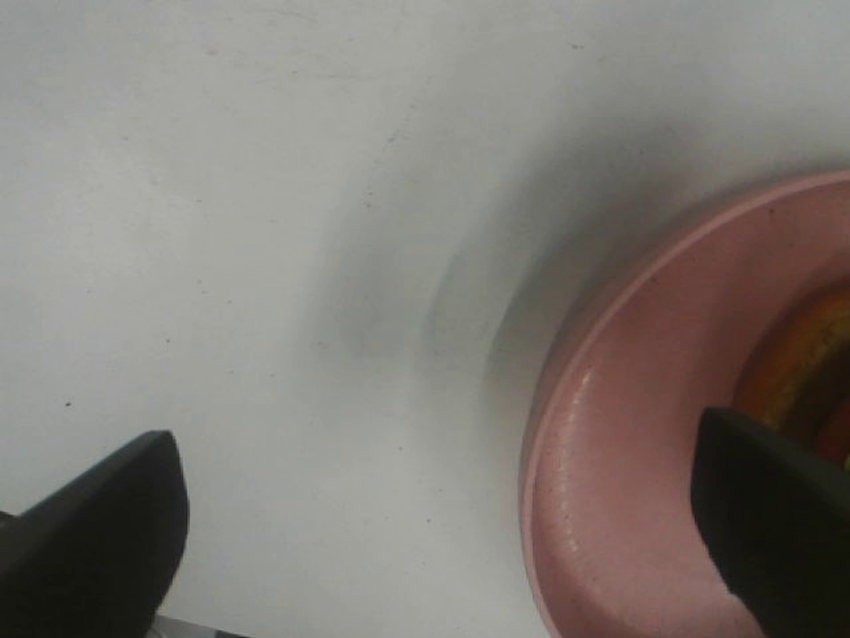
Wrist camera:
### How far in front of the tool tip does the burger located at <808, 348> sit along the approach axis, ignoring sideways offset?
89 mm.

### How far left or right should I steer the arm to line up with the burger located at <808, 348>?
123 mm to the right.

